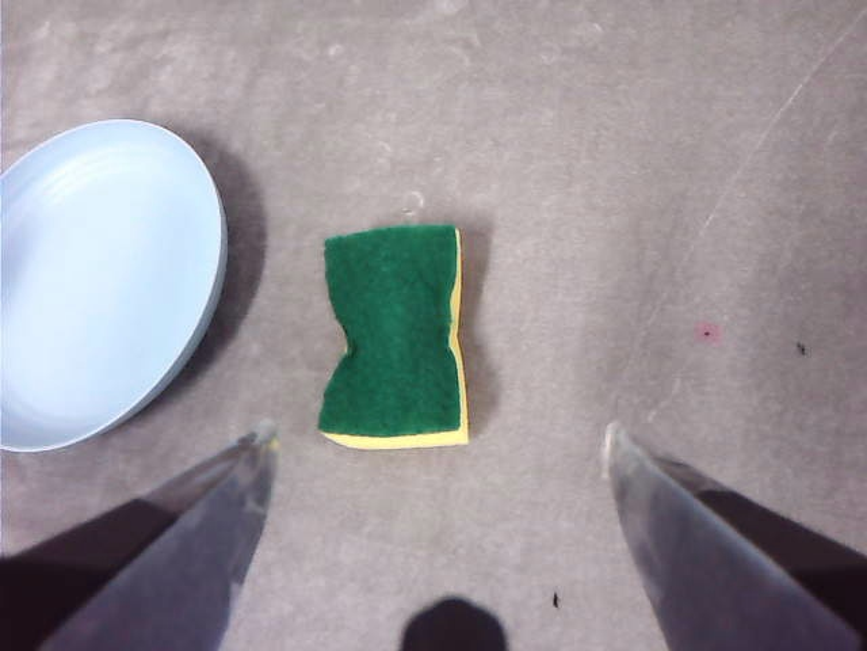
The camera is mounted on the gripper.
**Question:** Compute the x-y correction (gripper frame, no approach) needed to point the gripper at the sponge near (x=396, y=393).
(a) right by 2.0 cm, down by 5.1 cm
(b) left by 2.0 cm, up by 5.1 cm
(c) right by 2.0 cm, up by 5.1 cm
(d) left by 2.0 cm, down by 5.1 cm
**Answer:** d

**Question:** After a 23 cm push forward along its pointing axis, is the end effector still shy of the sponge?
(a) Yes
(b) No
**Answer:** b

